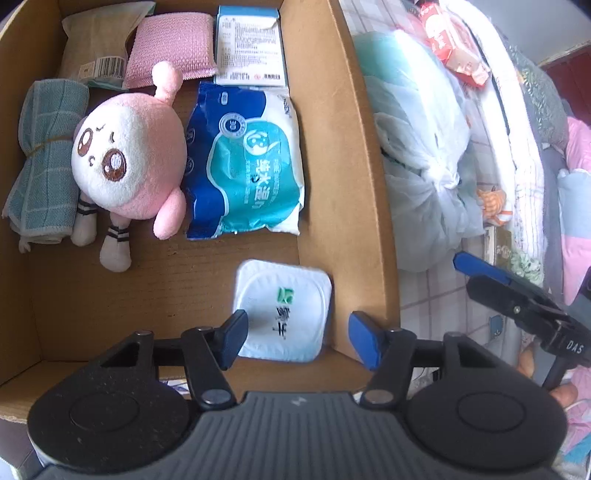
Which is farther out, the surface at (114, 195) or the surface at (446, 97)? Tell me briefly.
That would be the surface at (446, 97).
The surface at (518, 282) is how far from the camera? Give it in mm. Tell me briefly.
181 millimeters from the camera.
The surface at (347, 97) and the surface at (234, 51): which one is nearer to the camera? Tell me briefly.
The surface at (347, 97) is closer to the camera.
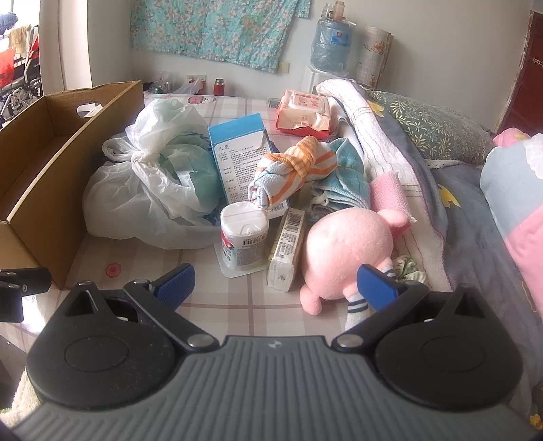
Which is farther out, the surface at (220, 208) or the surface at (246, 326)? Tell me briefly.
That would be the surface at (220, 208).
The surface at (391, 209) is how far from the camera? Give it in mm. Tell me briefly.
251 millimeters from the camera.
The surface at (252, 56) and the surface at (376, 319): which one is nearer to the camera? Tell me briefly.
The surface at (376, 319) is closer to the camera.
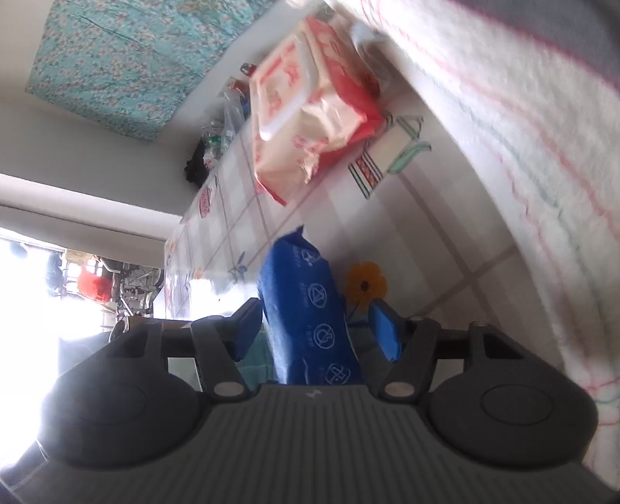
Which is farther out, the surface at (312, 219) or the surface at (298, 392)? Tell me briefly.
That would be the surface at (312, 219).
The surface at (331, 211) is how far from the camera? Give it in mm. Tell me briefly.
243 millimeters from the camera.
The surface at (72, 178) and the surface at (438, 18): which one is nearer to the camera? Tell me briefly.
The surface at (438, 18) is closer to the camera.
